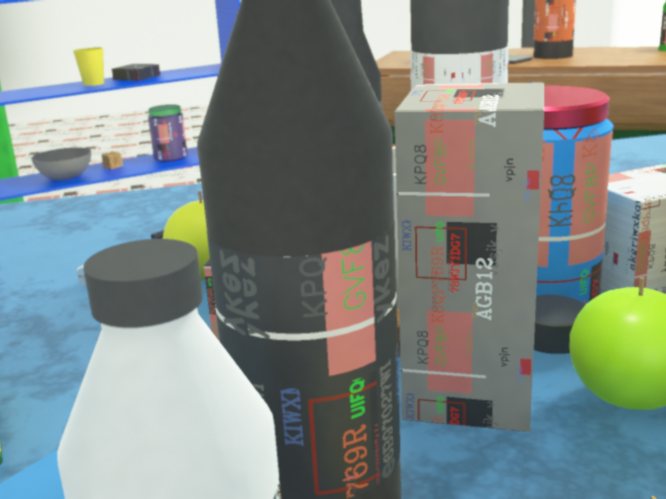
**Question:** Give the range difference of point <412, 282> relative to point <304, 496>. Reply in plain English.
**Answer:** About 0.092 meters further away.

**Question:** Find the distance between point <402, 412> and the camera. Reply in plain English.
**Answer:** Around 0.450 meters.

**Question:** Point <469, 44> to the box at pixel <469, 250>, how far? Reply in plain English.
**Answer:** Somewhere around 0.344 meters.

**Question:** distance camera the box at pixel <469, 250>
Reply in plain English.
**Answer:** 0.405 meters, roughly.

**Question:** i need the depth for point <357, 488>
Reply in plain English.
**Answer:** That's 0.330 meters.

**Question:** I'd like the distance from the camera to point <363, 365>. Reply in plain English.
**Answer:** Somewhere near 0.312 meters.

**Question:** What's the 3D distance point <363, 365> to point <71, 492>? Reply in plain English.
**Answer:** Roughly 0.132 meters.

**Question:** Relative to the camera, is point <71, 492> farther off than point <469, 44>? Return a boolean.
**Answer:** false

